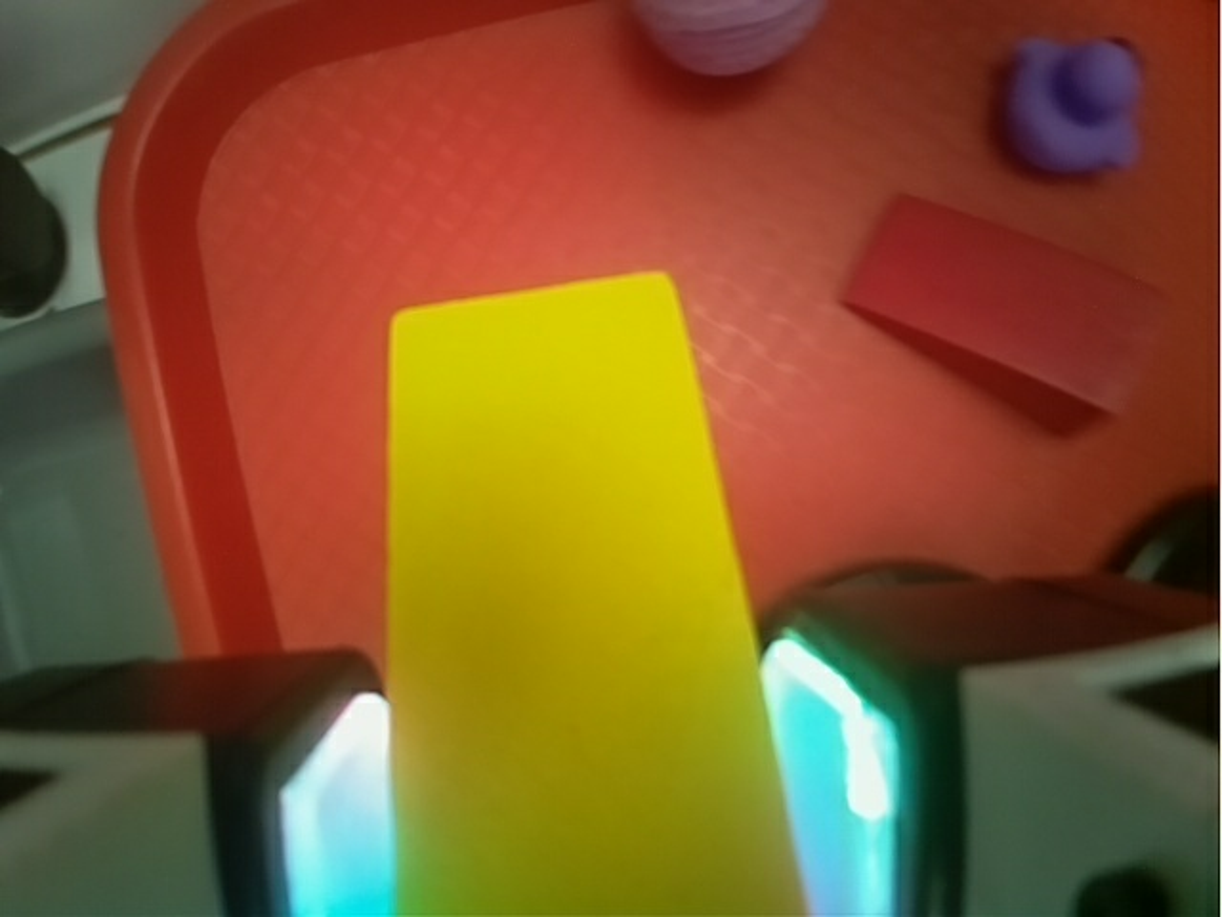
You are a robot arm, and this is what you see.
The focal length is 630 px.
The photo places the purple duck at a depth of 12.0 cm.
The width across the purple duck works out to 2.5 cm.
